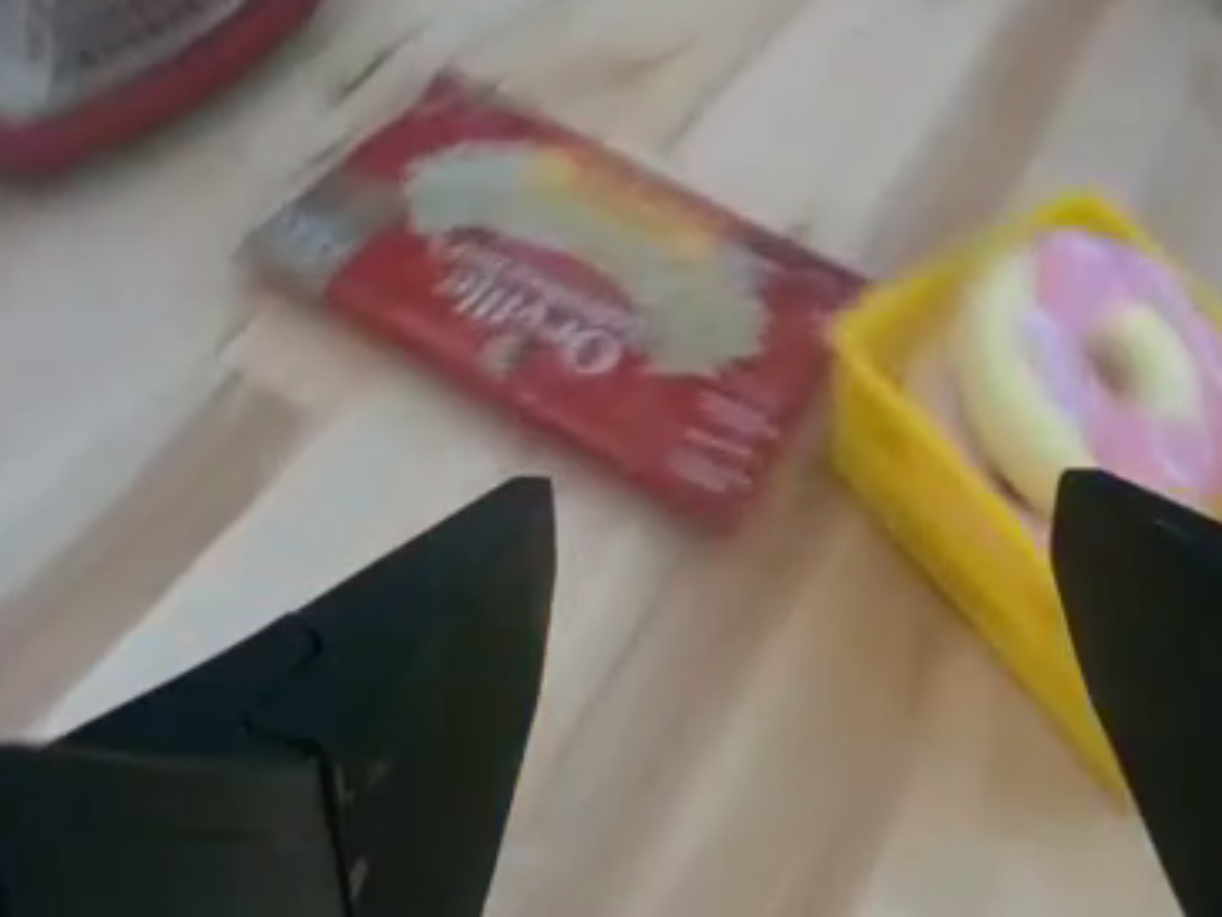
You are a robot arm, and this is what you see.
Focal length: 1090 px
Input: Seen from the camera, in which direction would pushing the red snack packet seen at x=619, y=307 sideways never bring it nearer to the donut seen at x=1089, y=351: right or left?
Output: left
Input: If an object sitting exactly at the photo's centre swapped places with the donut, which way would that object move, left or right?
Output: right
